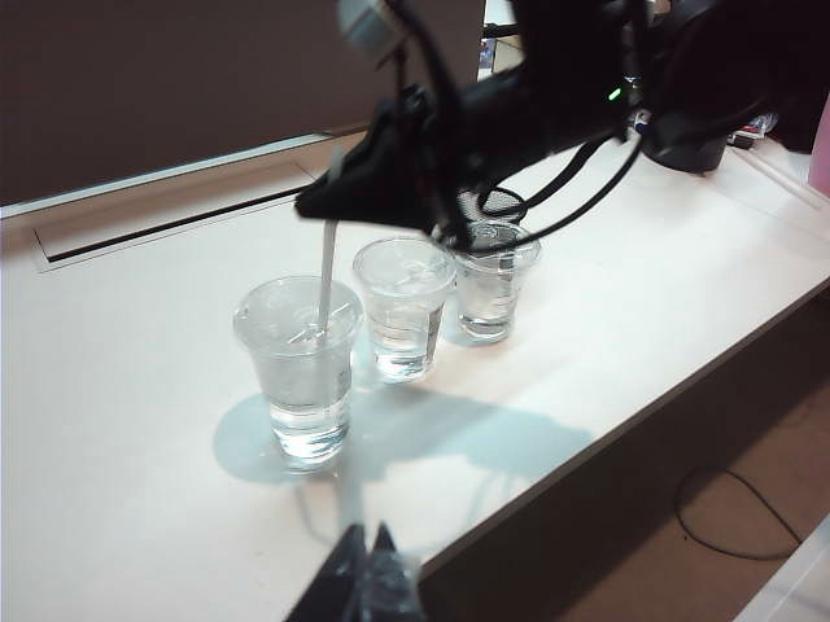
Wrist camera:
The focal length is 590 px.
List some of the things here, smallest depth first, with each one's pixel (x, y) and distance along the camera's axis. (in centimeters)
1. clear plastic cup: [304, 371]; 43.4 cm
2. clear plastic cup: [406, 283]; 52.6 cm
3. clear plastic cup: [488, 285]; 59.4 cm

